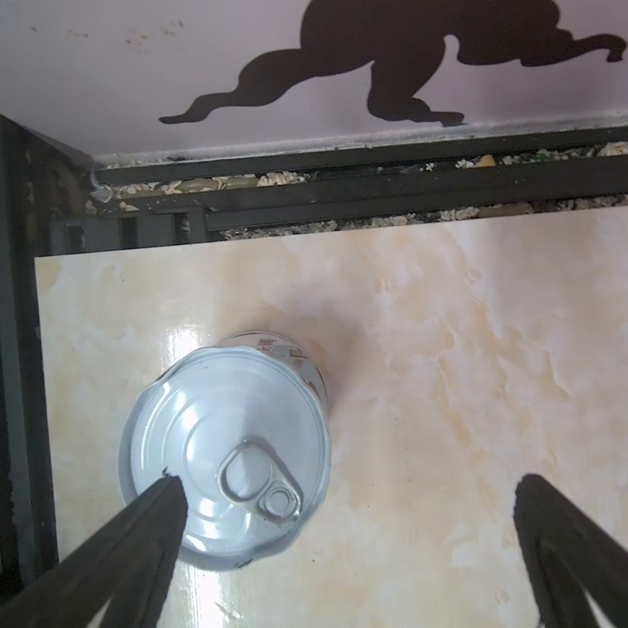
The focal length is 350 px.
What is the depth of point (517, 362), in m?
0.194
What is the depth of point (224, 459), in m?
0.126
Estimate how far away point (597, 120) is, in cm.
24.6
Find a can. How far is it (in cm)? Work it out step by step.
Position in the image: (227, 424)
Edge pixels: (163, 373), (306, 522)
Size in pixels = √((306 − 163)² + (522 − 373)²) = 207 px
Physical size ≈ 7.2 cm
Distance from the camera = focal length × physical size / size in pixels = 350 × 7.2 / 207 = 12.2 cm
